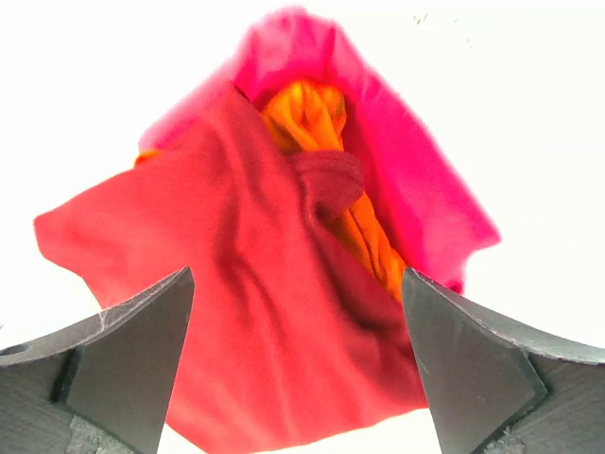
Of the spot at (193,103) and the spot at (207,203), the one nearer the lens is the spot at (207,203).
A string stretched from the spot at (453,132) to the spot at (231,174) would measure 5.6 in.
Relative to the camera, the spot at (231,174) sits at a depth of 8.9 in.
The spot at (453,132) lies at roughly 9.1 in from the camera.
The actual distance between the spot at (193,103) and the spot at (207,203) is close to 4.2 in.
